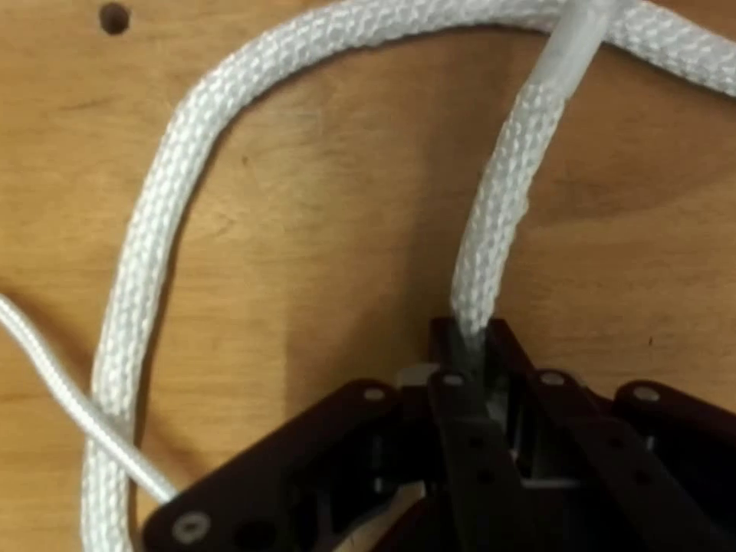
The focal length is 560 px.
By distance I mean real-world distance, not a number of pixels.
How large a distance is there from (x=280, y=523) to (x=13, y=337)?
133 mm

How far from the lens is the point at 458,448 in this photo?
0.095 m

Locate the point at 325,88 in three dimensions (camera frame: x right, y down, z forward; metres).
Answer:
(-0.013, -0.057, 0.172)

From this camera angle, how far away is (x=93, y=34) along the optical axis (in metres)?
0.172

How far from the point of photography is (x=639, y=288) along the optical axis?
0.174 meters

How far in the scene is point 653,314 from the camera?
0.571 feet

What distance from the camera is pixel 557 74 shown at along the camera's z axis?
153 mm

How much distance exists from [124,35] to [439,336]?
131 millimetres

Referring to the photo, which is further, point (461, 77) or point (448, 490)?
point (461, 77)

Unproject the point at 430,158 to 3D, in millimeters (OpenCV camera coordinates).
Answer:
(19, -36, 173)

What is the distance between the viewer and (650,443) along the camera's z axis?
11.5 centimetres

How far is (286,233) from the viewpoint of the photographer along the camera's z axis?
174 millimetres

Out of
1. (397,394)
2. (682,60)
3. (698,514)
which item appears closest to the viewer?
(698,514)

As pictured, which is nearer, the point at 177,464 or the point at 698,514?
the point at 698,514

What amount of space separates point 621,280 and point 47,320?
179 mm

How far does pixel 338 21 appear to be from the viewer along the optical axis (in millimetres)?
165

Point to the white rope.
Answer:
(501, 195)

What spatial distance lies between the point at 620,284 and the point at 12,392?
192 mm
